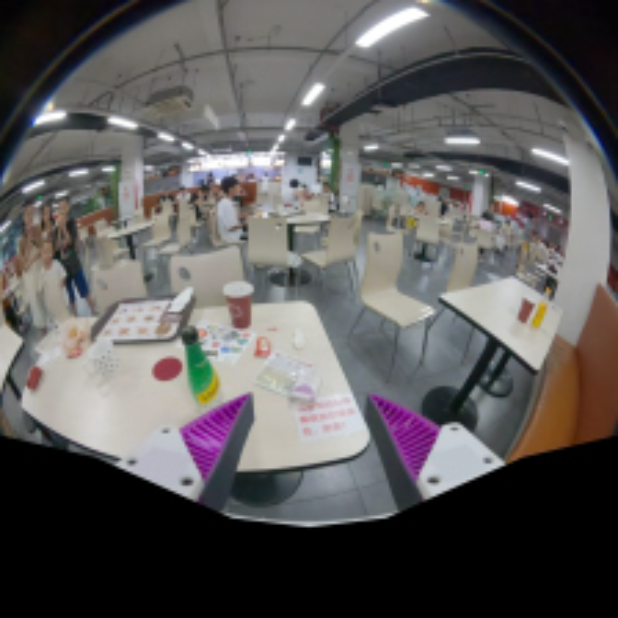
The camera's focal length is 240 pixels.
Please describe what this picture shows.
The picture shows a large indoor dining area with pale tables and chairs, several people in the background, and a nearby table bearing a tray, a bottle, a cup and assorted papers, viewed from above an open gripper.
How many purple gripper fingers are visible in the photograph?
Two purple gripper fingers are visible.
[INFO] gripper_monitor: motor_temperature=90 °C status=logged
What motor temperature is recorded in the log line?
The recorded motor temperature is 90 °C.
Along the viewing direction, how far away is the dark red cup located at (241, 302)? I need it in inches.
26.4 inches.
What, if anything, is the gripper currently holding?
Nothing
